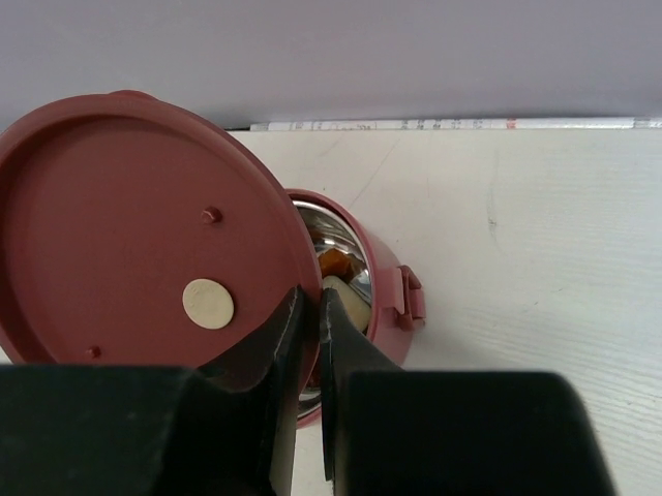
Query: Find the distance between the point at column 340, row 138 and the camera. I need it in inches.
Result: Close to 12.9 in.
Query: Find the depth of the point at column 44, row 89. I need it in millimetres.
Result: That's 424 mm.
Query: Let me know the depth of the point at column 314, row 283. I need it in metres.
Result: I'd estimate 0.141 m.
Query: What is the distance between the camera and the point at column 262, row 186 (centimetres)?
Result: Roughly 13.1 cm.
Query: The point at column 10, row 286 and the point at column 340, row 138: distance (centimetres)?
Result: Somewhere around 23.9 cm.
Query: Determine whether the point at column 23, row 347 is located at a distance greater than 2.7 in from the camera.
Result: yes
